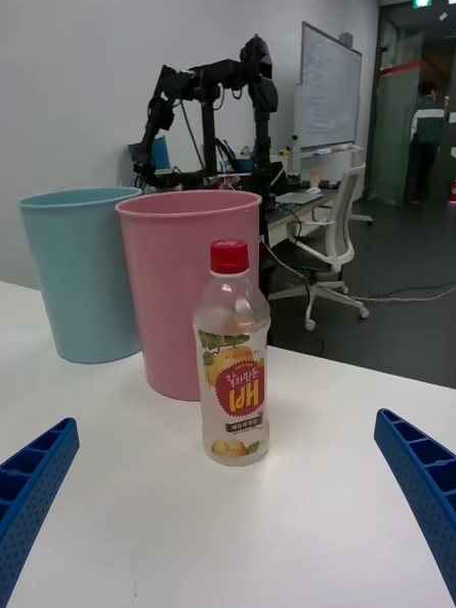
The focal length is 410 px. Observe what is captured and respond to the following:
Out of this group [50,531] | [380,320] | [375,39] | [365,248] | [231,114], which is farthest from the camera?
[375,39]

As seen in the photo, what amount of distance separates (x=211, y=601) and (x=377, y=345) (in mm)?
2133

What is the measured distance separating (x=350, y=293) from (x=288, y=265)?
2.308 feet

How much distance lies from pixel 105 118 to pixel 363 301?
1.949 m

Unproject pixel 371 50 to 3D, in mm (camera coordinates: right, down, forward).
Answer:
(2028, -3582, 5706)

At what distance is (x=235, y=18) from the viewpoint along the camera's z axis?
2693 millimetres

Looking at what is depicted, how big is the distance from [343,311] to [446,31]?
5129 mm

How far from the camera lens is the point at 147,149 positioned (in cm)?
111.7

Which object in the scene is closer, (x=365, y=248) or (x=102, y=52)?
(x=102, y=52)

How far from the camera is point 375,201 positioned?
6.409 m

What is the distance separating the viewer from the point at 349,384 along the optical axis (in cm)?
49.1

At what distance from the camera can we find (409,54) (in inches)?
225.95

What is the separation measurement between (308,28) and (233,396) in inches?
139.00

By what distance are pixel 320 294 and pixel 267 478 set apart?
2.375 metres

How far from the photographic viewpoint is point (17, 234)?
5.344ft

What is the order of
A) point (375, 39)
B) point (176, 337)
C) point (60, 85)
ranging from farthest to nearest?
1. point (375, 39)
2. point (60, 85)
3. point (176, 337)

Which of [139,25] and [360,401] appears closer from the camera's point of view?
[360,401]

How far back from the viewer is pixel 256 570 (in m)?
0.284

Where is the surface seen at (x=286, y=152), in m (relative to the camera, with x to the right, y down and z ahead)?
(0.414, -1.077, 2.874)

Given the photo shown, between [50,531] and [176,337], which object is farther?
[176,337]

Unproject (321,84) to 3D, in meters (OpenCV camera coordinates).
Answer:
(0.802, -1.887, 3.472)

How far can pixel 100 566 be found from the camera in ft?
0.953

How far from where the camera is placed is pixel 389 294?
287.8 cm
